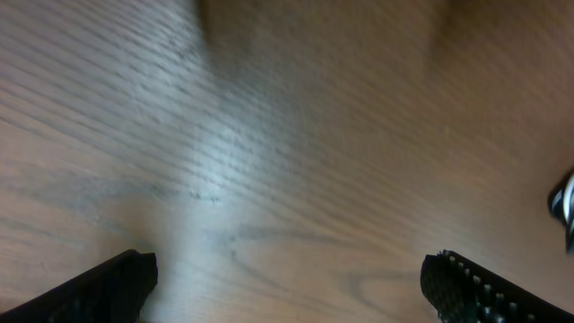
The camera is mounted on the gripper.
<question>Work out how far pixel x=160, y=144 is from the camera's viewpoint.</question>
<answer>Looks like 15.0 centimetres.</answer>
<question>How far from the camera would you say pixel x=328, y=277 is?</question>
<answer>Its depth is about 23.3 centimetres.</answer>
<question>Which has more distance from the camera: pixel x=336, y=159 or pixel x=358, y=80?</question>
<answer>That would be pixel x=336, y=159.</answer>
